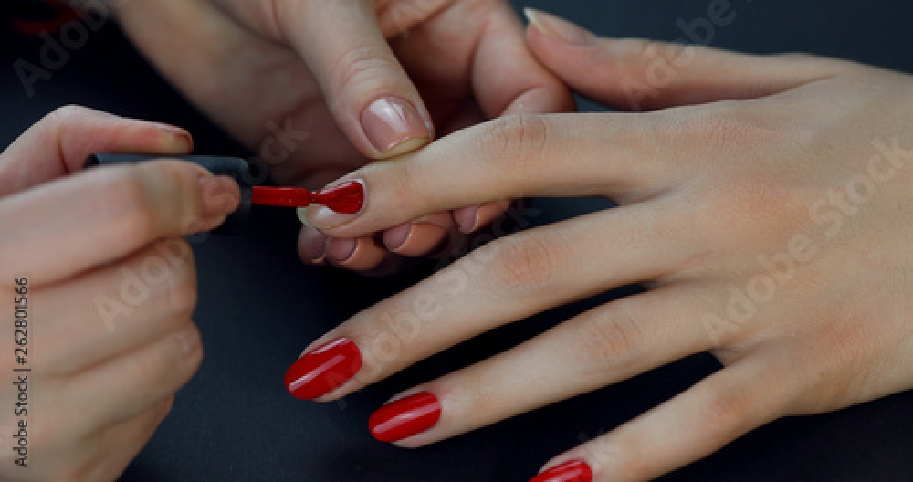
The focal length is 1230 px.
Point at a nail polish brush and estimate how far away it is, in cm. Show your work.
Pixel: (251, 187)
Opposite edges: (90, 157), (360, 205)
Apparent size = sqrt((360 - 90)^2 + (205 - 157)^2) = 274 px
Actual size ≈ 5.3 cm
Distance from the camera = focal length * actual size / apparent size = 1230 * 5.3 / 274 = 23.8 cm
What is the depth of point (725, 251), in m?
0.257
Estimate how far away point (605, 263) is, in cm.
25.3
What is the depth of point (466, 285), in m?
0.252
